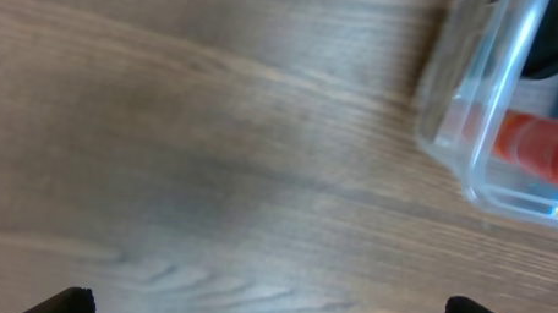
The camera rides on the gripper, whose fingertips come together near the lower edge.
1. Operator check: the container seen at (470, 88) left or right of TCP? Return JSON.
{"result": "right"}
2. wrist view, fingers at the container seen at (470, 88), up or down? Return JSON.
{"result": "up"}
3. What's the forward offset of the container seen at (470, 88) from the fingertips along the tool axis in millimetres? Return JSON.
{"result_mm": 129}
